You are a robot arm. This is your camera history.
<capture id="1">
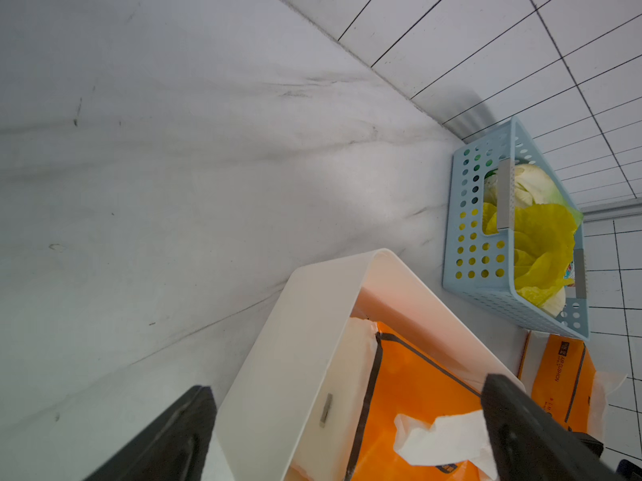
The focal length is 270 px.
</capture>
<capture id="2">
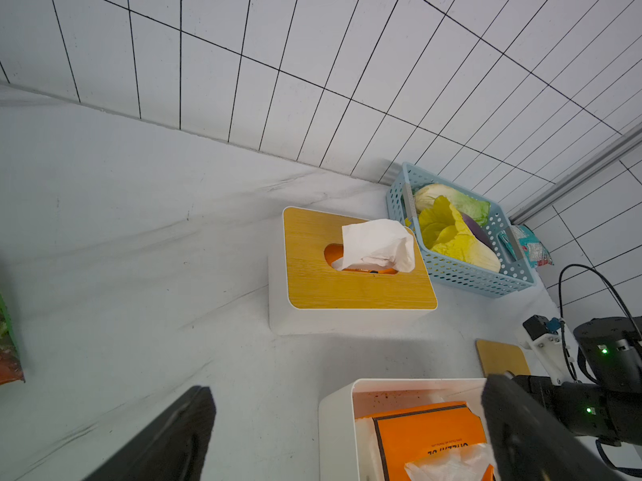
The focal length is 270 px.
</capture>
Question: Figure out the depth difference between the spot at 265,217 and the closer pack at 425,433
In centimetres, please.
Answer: 16.6 centimeters

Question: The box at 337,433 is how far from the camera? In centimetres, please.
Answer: 26.8 centimeters

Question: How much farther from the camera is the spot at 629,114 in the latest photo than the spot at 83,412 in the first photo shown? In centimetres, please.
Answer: 43.0 centimeters

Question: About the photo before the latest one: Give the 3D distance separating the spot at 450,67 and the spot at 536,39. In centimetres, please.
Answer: 8.6 centimeters

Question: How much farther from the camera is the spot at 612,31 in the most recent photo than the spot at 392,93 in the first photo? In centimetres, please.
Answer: 11.0 centimeters

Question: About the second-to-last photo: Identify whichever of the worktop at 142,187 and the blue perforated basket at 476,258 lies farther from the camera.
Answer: The blue perforated basket

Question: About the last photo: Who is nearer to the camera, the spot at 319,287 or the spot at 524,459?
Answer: The spot at 524,459

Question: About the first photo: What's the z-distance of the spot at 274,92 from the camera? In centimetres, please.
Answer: 23.3 centimeters

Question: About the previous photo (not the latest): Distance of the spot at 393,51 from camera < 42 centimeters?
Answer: Yes

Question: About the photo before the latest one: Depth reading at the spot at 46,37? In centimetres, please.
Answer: 15.5 centimeters

